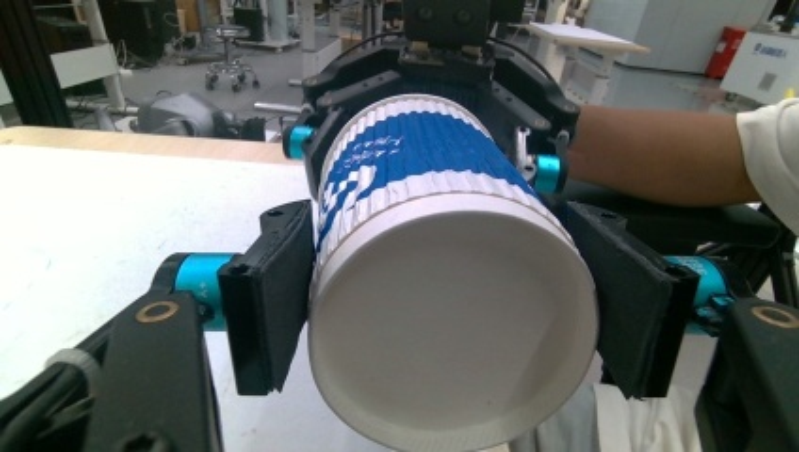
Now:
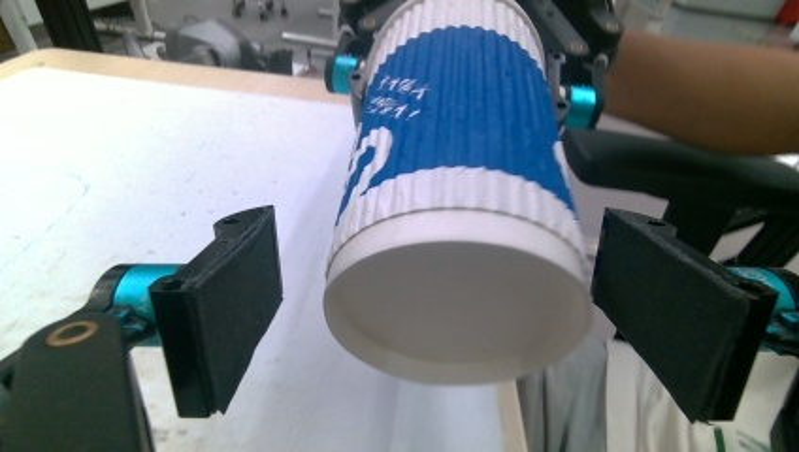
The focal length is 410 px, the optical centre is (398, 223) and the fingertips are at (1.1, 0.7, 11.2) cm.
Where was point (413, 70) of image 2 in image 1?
[386, 133]
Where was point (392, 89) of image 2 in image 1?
[369, 145]
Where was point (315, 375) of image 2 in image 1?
[295, 444]
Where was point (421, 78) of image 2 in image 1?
[395, 134]
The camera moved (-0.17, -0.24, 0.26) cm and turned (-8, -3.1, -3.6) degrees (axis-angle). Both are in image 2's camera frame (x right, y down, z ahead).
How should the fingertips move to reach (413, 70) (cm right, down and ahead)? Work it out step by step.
In image 1: (386, 133)
Lens distortion: small
Corrected for the turn = (386, 133) rotated by (8, 3.1, 3.6) degrees = (416, 71)
Shift in x = 416 - 413 = 3 px, too small to triangulate
Depth by eye: about 13.1 cm
Right of the camera = (x - centre x) * depth / focal length = (413 - 398) * 13.1 / 410 = 0.5 cm
Down from the camera = (y - centre y) * depth / focal length = (70 - 223) * 13.1 / 410 = -4.9 cm
Offset = (right, down, depth) - fingertips = (0.5, -4.9, 13.1) - (1.1, 0.7, 11.2) = (-0.6, -5.6, 1.9) cm
Is that point where the fingertips would close? no
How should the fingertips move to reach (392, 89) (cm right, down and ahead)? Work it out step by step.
In image 1: (369, 145)
Lens distortion: small
Corrected for the turn = (369, 145) rotated by (8, 3.1, 3.6) degrees = (398, 83)
Shift in x = 398 - 392 = 6 px, too small to triangulate
Depth by eye: about 12.8 cm
Right of the camera = (x - centre x) * depth / focal length = (392 - 398) * 12.8 / 410 = -0.2 cm
Down from the camera = (y - centre y) * depth / focal length = (89 - 223) * 12.8 / 410 = -4.2 cm
Offset = (right, down, depth) - fingertips = (-0.2, -4.2, 12.8) - (1.1, 0.7, 11.2) = (-1.3, -4.9, 1.6) cm
Is that point where the fingertips would close? no
